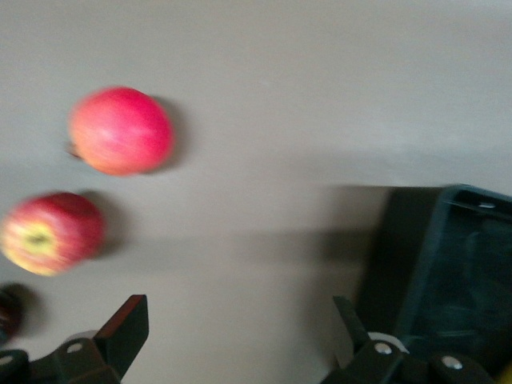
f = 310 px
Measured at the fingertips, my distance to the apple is 181 mm.
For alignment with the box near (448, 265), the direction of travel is right.
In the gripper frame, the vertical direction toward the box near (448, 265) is down.
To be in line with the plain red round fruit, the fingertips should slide 94 mm to the left.
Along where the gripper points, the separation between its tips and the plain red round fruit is 79 mm.
